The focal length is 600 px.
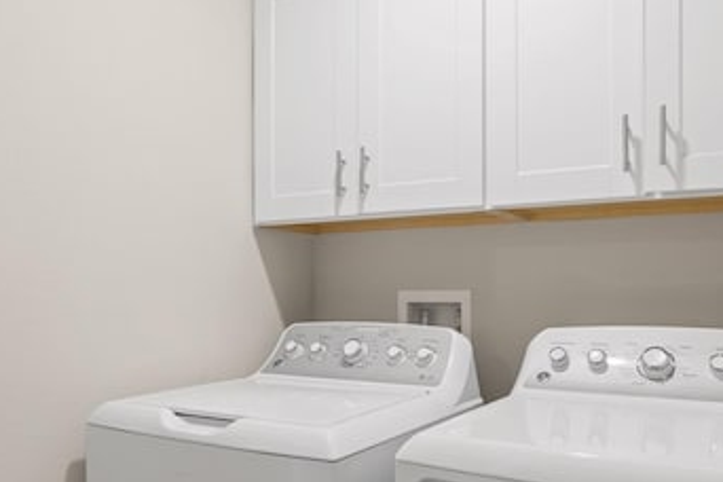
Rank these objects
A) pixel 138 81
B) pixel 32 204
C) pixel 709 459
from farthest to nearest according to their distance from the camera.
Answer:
pixel 138 81 → pixel 32 204 → pixel 709 459

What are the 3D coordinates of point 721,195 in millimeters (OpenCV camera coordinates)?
(818, -102, 1281)

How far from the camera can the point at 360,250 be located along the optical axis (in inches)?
86.0

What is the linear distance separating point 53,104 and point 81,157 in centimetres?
12

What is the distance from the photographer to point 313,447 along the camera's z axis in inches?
41.7

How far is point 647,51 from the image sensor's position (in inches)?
53.4

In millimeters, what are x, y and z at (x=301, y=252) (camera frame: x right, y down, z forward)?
(-208, 54, 2233)

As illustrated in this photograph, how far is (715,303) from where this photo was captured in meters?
1.54

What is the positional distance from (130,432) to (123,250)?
0.49 m

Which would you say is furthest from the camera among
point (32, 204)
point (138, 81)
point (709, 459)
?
point (138, 81)

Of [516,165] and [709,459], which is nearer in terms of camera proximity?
[709,459]

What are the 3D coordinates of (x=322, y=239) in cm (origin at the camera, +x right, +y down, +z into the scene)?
(-13, 1, 229)

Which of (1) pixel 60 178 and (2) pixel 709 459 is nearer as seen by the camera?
(2) pixel 709 459

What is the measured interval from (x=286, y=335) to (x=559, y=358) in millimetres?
868

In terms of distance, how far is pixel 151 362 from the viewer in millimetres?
1633

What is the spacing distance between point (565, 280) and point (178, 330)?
1144 mm

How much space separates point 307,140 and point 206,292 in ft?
1.81

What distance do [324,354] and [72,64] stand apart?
951mm

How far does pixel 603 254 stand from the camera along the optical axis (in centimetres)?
172

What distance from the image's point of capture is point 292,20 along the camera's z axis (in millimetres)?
1969

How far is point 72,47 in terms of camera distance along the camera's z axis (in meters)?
1.53

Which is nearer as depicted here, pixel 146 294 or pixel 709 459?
pixel 709 459

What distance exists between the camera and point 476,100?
161 cm
